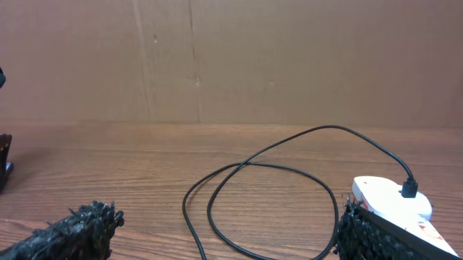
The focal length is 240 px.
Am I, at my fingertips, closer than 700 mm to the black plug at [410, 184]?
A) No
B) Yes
B)
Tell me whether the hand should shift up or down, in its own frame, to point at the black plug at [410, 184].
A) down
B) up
A)
